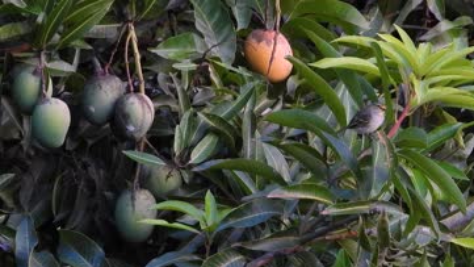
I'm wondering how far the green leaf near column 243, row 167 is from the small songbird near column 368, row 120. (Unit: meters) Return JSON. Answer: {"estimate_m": 0.25}
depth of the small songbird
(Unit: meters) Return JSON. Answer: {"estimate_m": 2.31}
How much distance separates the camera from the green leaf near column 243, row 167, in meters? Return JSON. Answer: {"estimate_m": 2.39}
